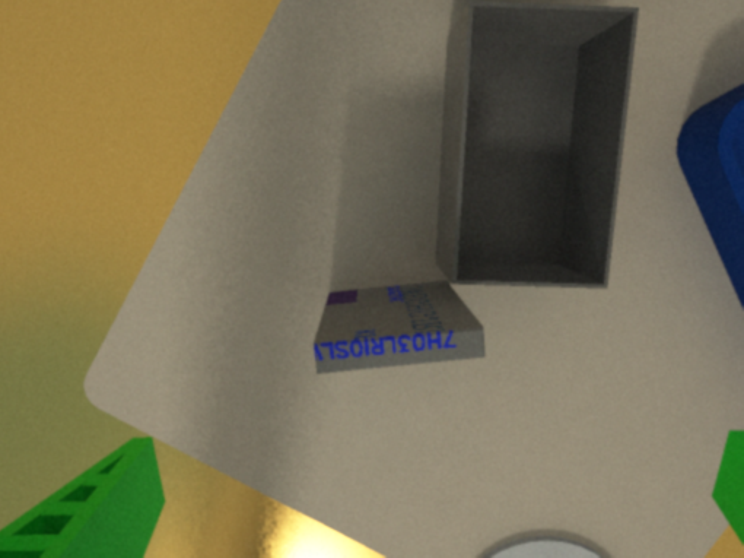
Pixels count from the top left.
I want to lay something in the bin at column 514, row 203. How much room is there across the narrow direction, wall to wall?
5.5 cm.
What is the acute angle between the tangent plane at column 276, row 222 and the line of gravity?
90 deg.
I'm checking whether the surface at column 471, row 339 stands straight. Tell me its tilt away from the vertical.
90 deg.
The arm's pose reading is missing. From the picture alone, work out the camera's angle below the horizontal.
79 deg.
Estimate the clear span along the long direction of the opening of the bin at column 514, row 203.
9.5 cm.
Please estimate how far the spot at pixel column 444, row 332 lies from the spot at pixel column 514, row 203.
9.7 cm.
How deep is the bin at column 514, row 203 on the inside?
4.8 cm.
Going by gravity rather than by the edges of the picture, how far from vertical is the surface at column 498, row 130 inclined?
90 deg.
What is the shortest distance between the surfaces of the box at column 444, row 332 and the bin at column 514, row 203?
0.8 cm.
